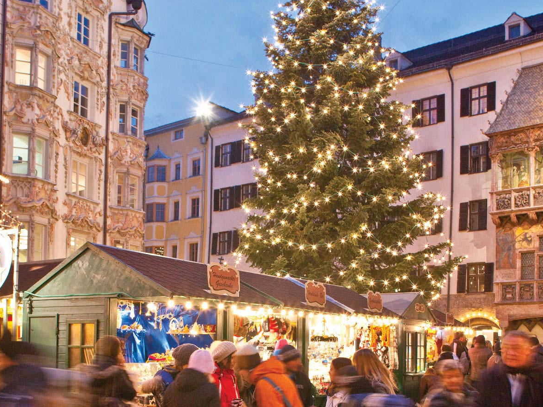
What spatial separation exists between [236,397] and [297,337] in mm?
7877

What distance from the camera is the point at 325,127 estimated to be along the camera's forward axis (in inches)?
1057

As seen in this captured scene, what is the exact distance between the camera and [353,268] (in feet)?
82.0

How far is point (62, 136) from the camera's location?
26.7m

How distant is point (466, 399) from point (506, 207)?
26901 mm

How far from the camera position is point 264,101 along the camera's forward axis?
2755 cm

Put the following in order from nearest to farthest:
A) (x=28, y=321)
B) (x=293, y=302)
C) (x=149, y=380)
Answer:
(x=149, y=380), (x=28, y=321), (x=293, y=302)

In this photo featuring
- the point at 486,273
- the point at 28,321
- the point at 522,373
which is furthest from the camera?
the point at 486,273

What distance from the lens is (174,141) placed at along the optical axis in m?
47.4

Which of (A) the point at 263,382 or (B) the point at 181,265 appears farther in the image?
(B) the point at 181,265

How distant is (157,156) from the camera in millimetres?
47184

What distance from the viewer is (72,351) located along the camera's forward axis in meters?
12.1

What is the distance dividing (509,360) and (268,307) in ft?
30.0

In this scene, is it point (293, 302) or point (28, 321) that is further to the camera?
point (293, 302)

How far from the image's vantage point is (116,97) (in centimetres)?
3006

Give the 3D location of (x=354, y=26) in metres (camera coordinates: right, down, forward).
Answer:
(2.82, -6.01, 27.64)

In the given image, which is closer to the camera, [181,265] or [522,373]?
[522,373]

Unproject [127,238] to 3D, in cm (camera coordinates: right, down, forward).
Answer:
(-532, 128, 3032)

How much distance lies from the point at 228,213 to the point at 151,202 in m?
6.72

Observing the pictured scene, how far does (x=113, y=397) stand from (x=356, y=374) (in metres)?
1.99

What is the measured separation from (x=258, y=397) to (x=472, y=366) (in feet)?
25.6

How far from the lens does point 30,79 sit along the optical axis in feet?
82.8

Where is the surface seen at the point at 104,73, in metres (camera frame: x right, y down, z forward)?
(-6.03, -4.69, 29.37)
